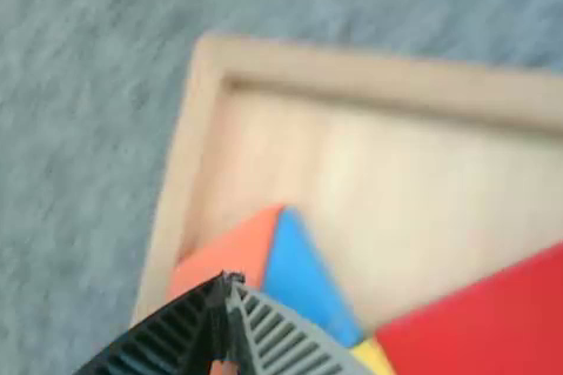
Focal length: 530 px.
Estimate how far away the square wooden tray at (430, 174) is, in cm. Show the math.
Real size ~ 6.0 cm
Edge pixels: (373, 326), (383, 58)
Size in the image = sqrt((383 - 373)**2 + (326 - 58)**2) = 268 px
Distance = focal length * real size / size in the image = 530 * 6.0 / 268 = 11.9 cm
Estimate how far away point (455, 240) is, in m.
0.11
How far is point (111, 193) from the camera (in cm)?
16.2
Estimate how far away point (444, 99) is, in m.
0.11
